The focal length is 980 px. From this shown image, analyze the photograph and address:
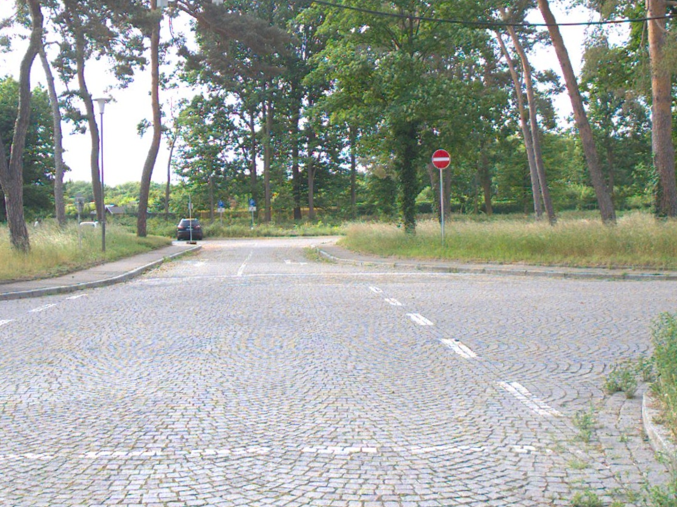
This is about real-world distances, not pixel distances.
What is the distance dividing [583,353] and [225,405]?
447 centimetres

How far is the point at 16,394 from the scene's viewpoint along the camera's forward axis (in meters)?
8.45

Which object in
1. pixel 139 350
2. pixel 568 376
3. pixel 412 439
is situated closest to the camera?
pixel 412 439

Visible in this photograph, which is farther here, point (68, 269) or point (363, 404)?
point (68, 269)

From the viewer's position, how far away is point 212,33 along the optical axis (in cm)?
4765

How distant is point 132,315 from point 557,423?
9.10 m

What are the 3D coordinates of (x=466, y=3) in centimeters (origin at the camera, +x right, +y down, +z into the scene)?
(471, -881, 3608)

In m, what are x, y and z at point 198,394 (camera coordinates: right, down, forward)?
(-1.20, 1.15, 8.31)

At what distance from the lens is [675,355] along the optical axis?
7235 mm

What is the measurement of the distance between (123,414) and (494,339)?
5.60 meters

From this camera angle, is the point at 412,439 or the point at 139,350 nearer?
the point at 412,439

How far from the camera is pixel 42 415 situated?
755 cm

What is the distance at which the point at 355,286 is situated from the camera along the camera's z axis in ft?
68.7

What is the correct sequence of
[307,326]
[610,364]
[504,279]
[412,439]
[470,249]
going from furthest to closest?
[470,249] > [504,279] > [307,326] > [610,364] > [412,439]

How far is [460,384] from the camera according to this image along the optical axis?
28.9 feet

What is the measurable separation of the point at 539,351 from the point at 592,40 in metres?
18.6

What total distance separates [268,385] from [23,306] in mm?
9966

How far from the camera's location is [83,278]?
25.3 m

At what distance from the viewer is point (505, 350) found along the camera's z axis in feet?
35.4

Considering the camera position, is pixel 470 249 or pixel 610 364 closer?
pixel 610 364

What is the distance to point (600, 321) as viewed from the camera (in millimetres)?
13554

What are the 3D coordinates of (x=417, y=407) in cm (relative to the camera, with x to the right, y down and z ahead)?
(60, 114, 768)

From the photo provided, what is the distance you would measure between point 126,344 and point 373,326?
3344 millimetres
